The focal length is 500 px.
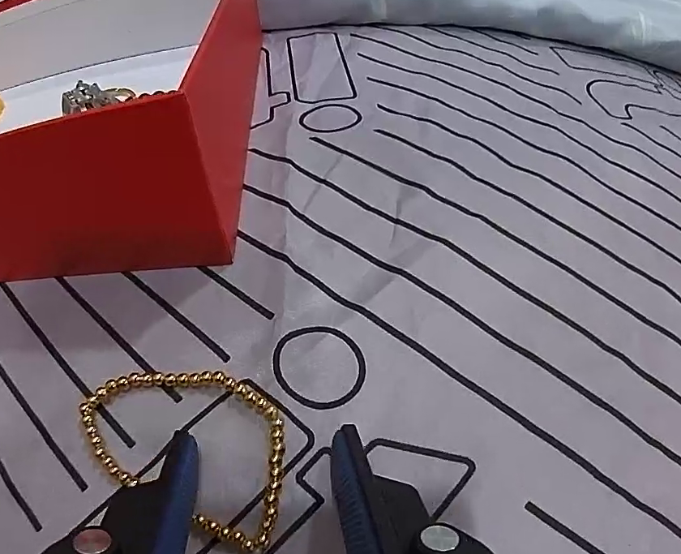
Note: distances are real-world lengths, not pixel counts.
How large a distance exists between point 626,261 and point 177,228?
15.4 centimetres

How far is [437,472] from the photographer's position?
11.9 centimetres

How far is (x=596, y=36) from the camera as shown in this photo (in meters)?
0.26

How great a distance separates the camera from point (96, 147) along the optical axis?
0.12 m

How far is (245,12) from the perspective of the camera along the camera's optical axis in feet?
0.68

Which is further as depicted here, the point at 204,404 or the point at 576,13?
the point at 576,13

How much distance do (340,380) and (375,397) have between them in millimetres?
11

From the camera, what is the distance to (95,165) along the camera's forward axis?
0.413 feet

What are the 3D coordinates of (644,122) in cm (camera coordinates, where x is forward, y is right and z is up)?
(21.8, 16.0, 8.2)

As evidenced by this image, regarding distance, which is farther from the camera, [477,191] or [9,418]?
[477,191]

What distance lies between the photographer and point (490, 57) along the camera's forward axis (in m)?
0.25

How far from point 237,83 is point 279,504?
15.1 centimetres

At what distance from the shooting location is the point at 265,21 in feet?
0.88

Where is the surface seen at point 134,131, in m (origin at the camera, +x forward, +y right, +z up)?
(0.119, -0.052, 0.039)

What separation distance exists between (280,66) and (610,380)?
0.21 m

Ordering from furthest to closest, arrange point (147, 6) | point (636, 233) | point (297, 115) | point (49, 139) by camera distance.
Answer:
point (147, 6), point (297, 115), point (636, 233), point (49, 139)

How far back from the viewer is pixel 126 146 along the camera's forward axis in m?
0.12
